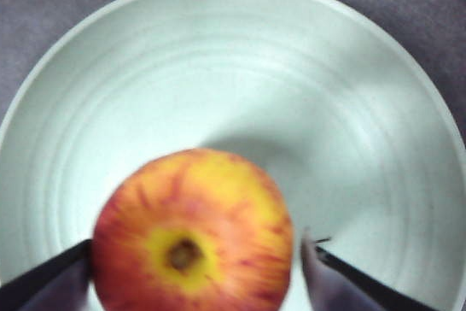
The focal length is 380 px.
(1) Please say distance from gripper finger tip until the green plate at pixel [176, 74]. (in cm) Just the number.
Solution: 8.6
(2) what's the side-to-side gap from the fingers to the apple at pixel [193, 254]
(in cm) Just the number. Use signs: + is right.
Solution: -0.2
